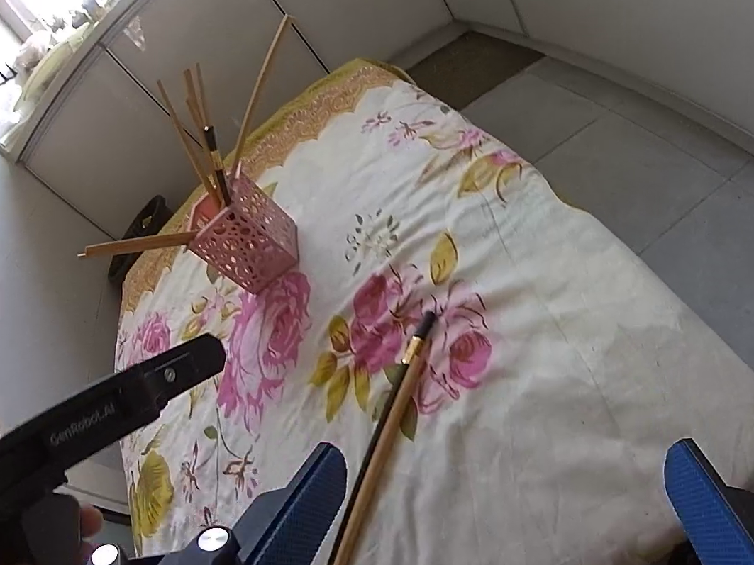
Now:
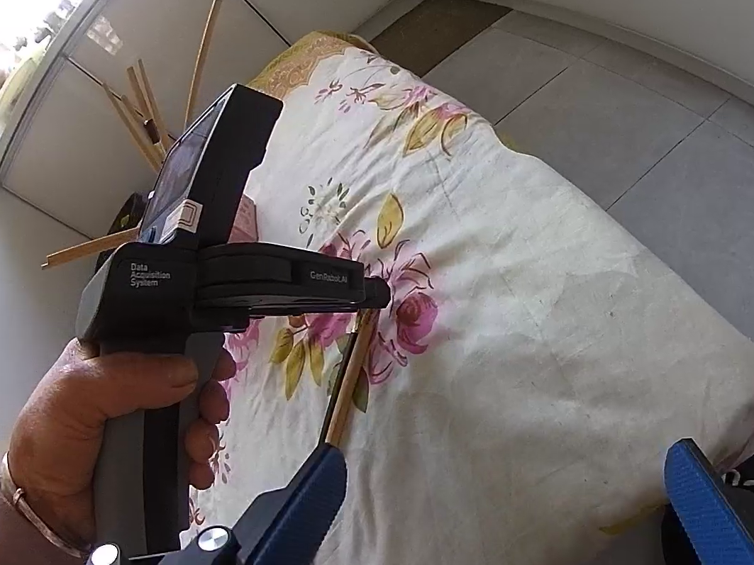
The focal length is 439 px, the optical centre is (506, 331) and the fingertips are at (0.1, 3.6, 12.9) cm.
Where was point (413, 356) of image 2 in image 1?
[466, 391]
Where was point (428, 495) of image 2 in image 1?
[474, 521]
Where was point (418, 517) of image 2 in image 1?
[463, 541]
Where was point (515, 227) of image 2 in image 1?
[570, 278]
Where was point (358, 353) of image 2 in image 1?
[408, 383]
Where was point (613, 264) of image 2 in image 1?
[661, 319]
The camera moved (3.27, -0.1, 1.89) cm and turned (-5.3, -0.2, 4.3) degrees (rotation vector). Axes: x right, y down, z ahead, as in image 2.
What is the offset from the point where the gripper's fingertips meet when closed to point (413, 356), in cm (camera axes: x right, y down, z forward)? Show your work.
In image 1: (466, 391)
Lens distortion: small
Corrected for the turn = (466, 391) rotated by (5.3, 0.2, -4.3) degrees = (471, 353)
Parallax in x = 471 - 413 = 58 px
Pixels from centre = 471 - 506 = -35 px
Depth = (focal length * move right - pixels from centre * move ahead) / parallax = (439 * 3.27 - (-35) * 1.89) / 58 = (1435.53 - (-66.15)) / 58 = 1501.68 / 58 = 25.9 cm
Right of the camera = (x - centre x) * depth / focal length = (413 - 506) * 25.9 / 439 = -5.5 cm
Down from the camera = (y - centre y) * depth / focal length = (356 - 331) * 25.9 / 439 = 1.5 cm
Offset = (right, down, depth) - fingertips = (-5.5, 1.5, 25.9) - (0.1, 3.6, 12.9) = (-5.6, -2.1, 13.0) cm
Between the fingers? no
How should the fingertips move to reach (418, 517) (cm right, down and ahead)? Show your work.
In image 1: (463, 541)
Lens distortion: too large to triangulate
Depth ~ 22.2 cm
Right of the camera ~ -4.8 cm
Down from the camera ~ 10.2 cm
Offset = (right, down, depth) - fingertips = (-4.8, 10.2, 22.2) - (0.1, 3.6, 12.9) = (-4.9, 6.6, 9.3) cm
Between the fingers? no
